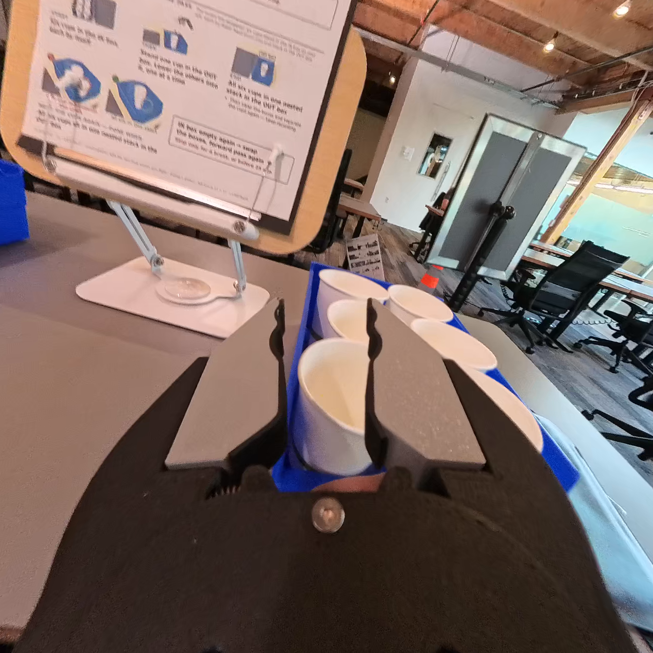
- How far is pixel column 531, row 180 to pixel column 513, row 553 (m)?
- From pixel column 531, row 180 to pixel column 513, row 553 it is 0.784 metres.
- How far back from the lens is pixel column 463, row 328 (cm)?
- From where the picture was taken, pixel column 463, row 328 is about 35.6 centimetres away.
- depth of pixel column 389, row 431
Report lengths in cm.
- Relative to the camera, pixel column 389, row 431 sits at a depth of 6.9 centimetres.
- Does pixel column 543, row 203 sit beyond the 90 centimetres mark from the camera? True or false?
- False
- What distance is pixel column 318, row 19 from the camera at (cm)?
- In camera coordinates, pixel column 318, row 19 has a depth of 26.6 centimetres.
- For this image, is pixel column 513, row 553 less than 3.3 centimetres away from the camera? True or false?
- False
